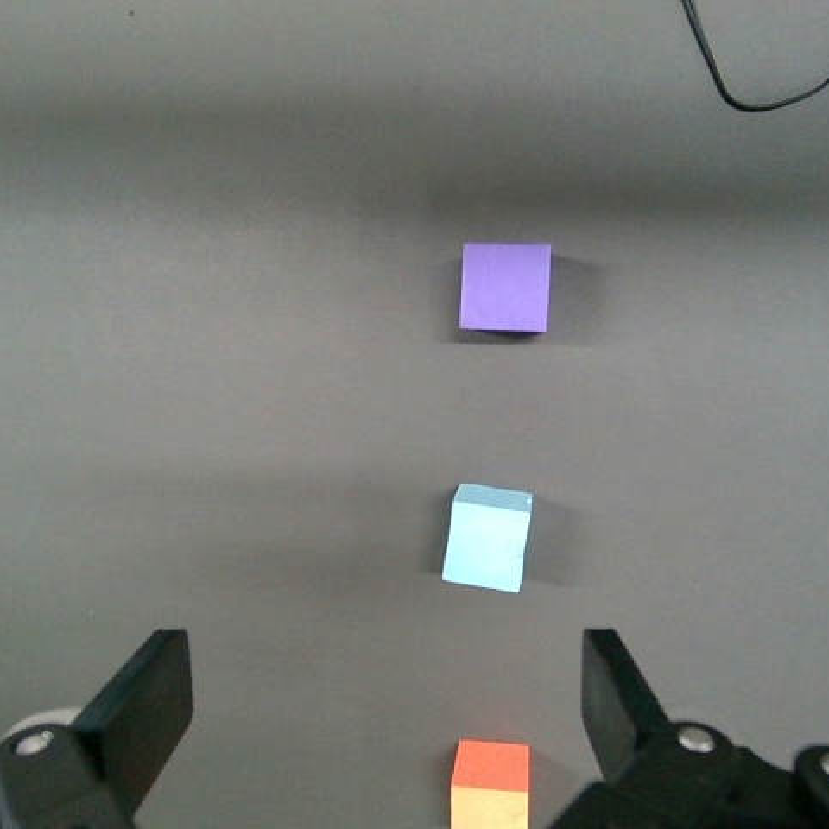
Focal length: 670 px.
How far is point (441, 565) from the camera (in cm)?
56.4
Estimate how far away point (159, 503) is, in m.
0.601
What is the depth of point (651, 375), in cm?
51.6
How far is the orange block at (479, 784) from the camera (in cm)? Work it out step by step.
Actual size ~ 6.1 cm
Edge pixels: (451, 783), (529, 786)
Apparent size = sqrt((529 - 451)**2 + (786 - 783)**2) = 78 px
Depth = focal length * actual size / apparent size = 670 * 6.1 / 78 = 52.4 cm
